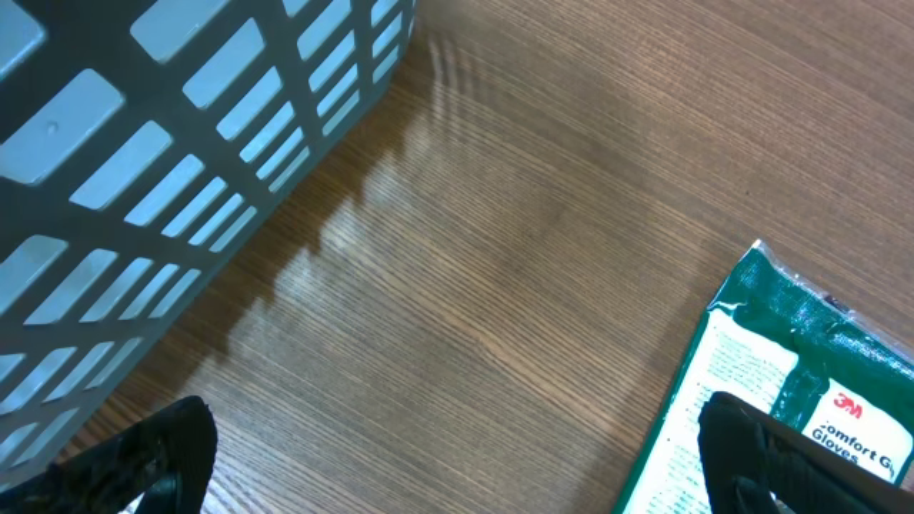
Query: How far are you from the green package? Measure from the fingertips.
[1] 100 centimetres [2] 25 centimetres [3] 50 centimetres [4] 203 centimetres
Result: 2
